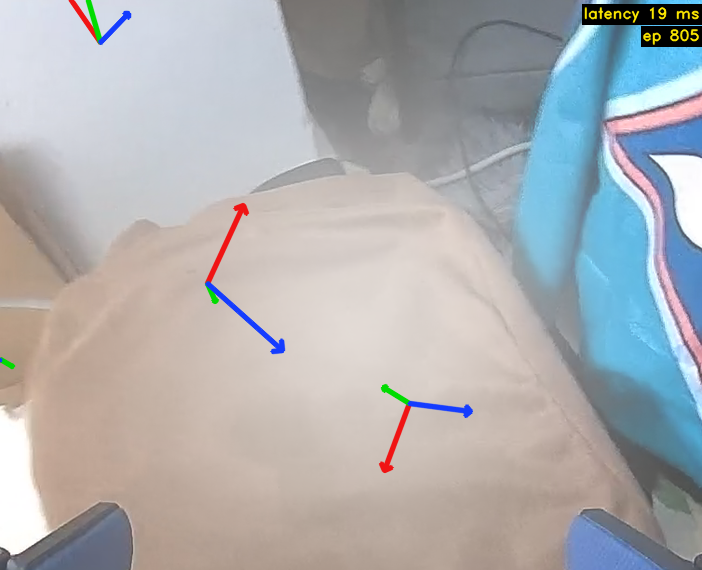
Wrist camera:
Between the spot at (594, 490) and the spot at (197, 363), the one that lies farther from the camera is the spot at (197, 363).
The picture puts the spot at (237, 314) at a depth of 36.1cm.
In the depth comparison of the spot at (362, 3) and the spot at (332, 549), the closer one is the spot at (332, 549).
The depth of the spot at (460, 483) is 30.7cm.
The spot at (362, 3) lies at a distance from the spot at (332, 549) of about 55.0cm.
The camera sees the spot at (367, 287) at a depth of 37.2cm.
